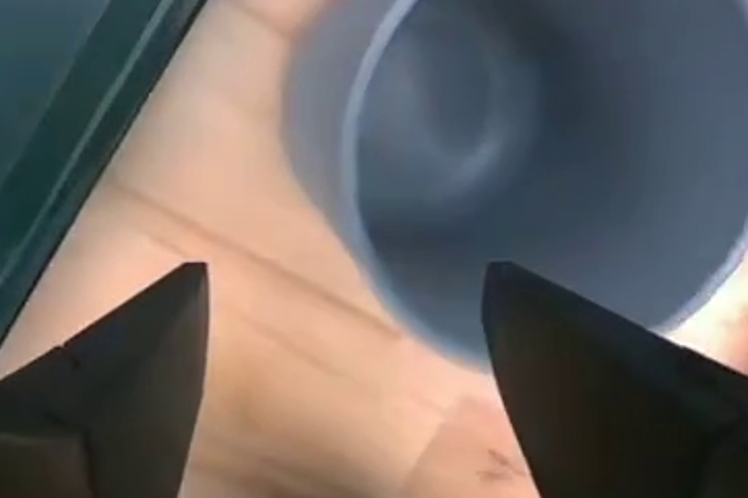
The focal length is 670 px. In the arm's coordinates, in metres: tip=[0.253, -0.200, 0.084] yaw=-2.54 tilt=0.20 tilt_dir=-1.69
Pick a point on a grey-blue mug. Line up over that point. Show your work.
Grey-blue mug: at (552, 106)
Going straight down, the gripper lands at: (273, 164)
Offset right in the picture ≈ 0.078 m
Offset up in the picture ≈ 0.019 m
Picture right, in the arm's axes = (cos(yaw), sin(yaw)) = (cos(-2.54), sin(-2.54)) = (-0.824, -0.566)
Picture up, in the arm's axes = (-sin(yaw), cos(yaw)) = (0.566, -0.824)
Move = offset right * picture right + offset up * picture up = 0.078 * (-0.824, -0.566) + 0.019 * (0.566, -0.824) = (-0.054, -0.060) m
Goal = tip + move = (0.253, -0.200) + (-0.054, -0.060) = (0.199, -0.260) m
Length of the move = sqrt((-0.054)^2 + (-0.060)^2) = 0.081 m
Lined up before the move (within 0.02 m)? 0.081 >= 0.02, so no
